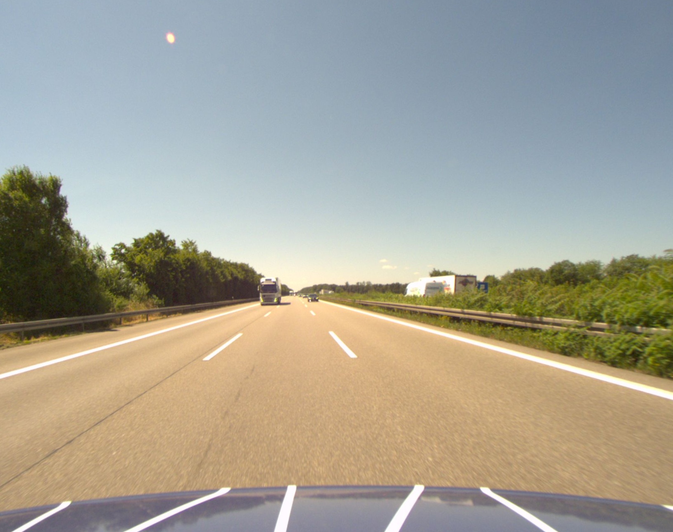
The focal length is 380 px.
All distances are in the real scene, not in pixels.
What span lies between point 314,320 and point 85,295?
13.3 meters

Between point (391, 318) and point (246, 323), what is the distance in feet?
27.2

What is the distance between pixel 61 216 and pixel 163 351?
13162 millimetres

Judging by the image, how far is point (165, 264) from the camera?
1378 inches

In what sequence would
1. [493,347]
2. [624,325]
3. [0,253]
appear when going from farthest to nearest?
[0,253] > [493,347] > [624,325]

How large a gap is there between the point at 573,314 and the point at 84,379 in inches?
427

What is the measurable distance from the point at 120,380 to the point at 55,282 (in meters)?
16.7

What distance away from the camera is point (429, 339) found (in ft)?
41.0

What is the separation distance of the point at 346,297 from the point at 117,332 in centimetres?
3504

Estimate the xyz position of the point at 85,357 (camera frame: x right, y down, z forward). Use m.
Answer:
(-7.43, 2.67, 10.07)

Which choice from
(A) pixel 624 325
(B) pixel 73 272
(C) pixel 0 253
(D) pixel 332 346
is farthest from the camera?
(B) pixel 73 272

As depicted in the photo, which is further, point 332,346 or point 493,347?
point 332,346

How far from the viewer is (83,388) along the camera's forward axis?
6.35 meters

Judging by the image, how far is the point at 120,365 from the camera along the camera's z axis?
8.54 metres

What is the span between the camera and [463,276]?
45450 mm

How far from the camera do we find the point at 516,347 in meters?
10.5

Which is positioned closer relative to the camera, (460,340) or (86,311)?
(460,340)

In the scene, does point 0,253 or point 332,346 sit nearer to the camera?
point 332,346

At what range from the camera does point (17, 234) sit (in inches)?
639

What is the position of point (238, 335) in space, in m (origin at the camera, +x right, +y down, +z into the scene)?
(-4.04, 2.84, 14.74)

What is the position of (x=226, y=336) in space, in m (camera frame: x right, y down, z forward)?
(-4.48, 2.82, 14.40)

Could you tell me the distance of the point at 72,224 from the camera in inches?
784

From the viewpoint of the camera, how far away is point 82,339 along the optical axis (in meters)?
14.2
